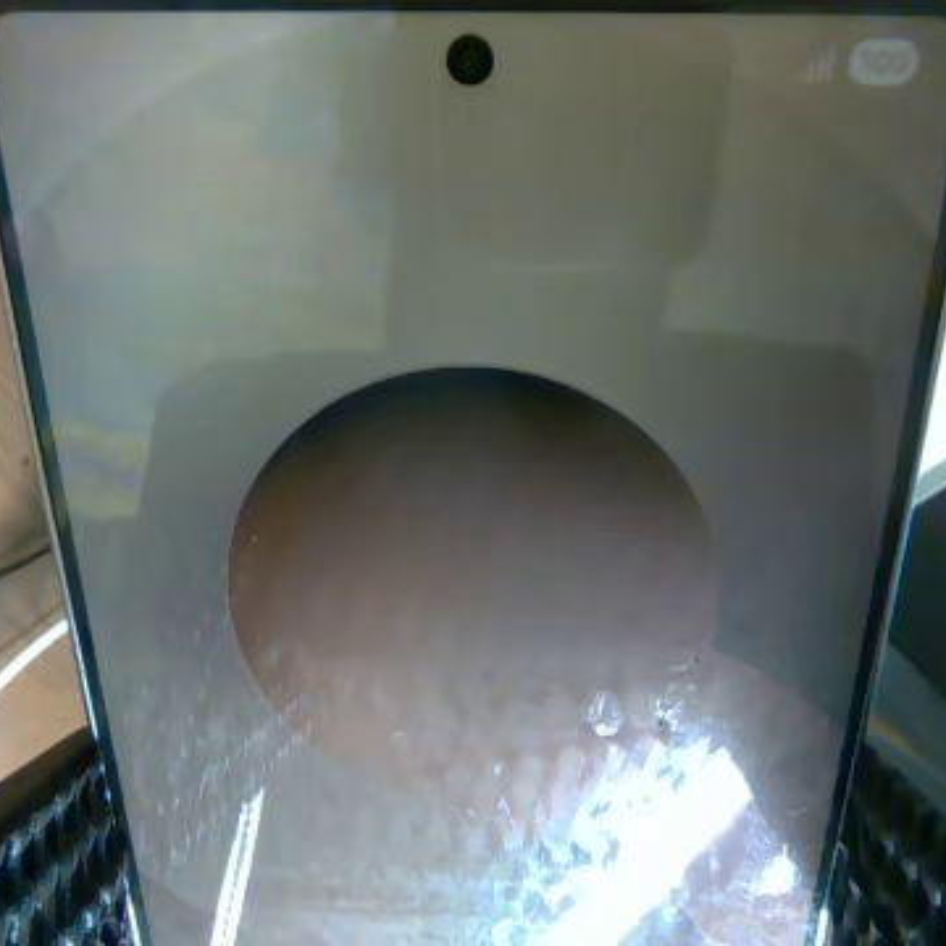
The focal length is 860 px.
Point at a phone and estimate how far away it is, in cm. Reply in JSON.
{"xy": [482, 274], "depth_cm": 6.9}
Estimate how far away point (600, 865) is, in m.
0.09
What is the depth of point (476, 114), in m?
0.06
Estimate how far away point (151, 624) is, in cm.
8.0
